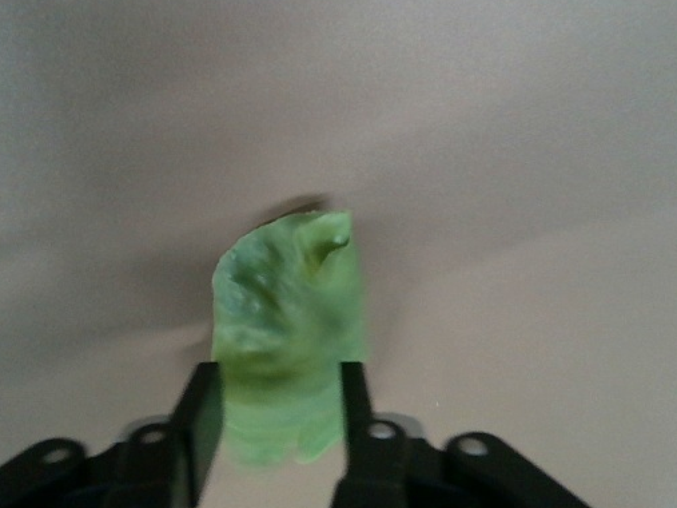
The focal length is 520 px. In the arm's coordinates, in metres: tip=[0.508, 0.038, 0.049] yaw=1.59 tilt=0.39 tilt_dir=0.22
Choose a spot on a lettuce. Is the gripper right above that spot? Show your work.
Lettuce: pixel (290, 329)
Spot straight below the gripper: (280, 386)
Error right in the image: about 0.004 m
Error up in the image: about 0.017 m
Image right, in the arm's axes = (cos(yaw), sin(yaw)) = (cos(1.59), sin(1.59)) = (-0.019, 1.000)
Image up, in the arm's axes = (-sin(yaw), cos(yaw)) = (-1.000, -0.019)
Move = error right * image right + error up * image up = 0.004 * (-0.019, 1.000) + 0.017 * (-1.000, -0.019) = (-0.017, 0.004) m
Target = tip + move = (0.508, 0.038) + (-0.017, 0.004) = (0.491, 0.042) m
Length of the move = sqrt((-0.017)^2 + 0.004^2) = 0.017 m
Lined up (within 0.02 m)? 0.017 < 0.02, so yes
